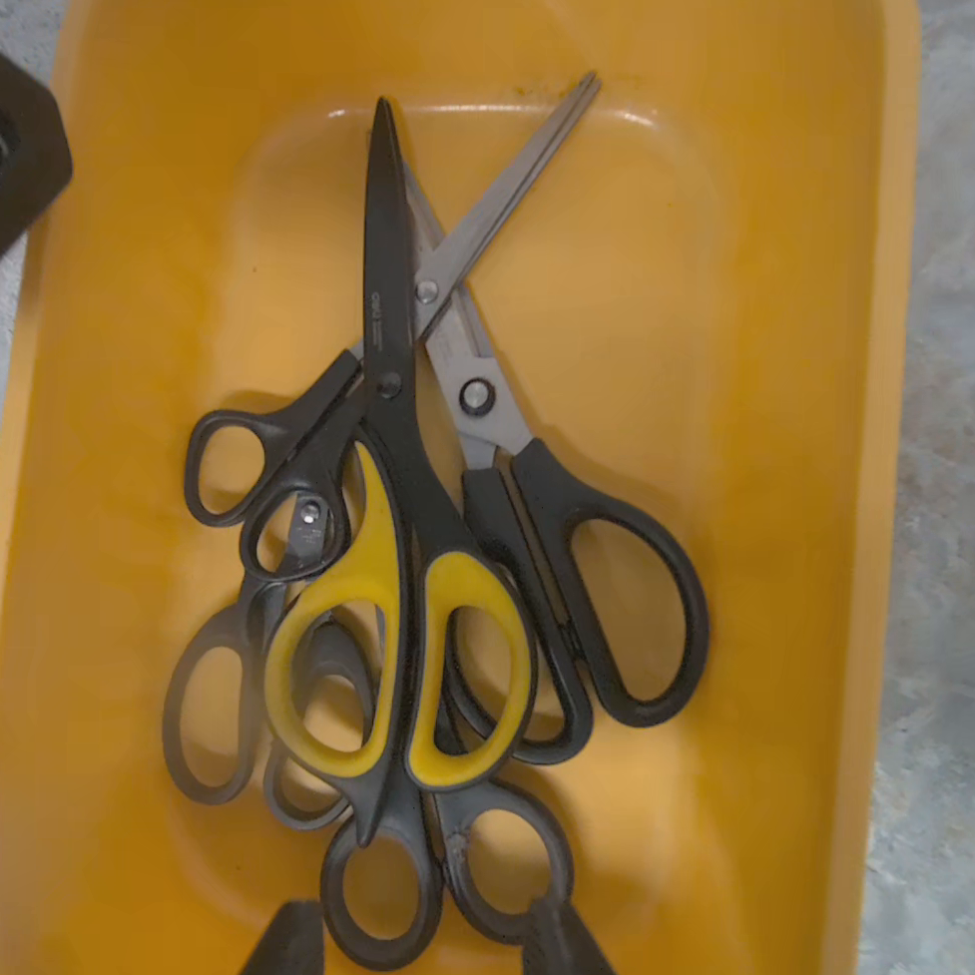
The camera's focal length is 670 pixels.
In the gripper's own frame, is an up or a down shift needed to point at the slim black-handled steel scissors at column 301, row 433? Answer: up
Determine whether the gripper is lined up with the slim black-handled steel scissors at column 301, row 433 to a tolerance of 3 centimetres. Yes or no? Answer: no
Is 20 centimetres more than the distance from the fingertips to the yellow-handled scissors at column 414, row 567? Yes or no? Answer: yes
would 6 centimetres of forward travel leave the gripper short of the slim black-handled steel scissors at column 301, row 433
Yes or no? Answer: yes
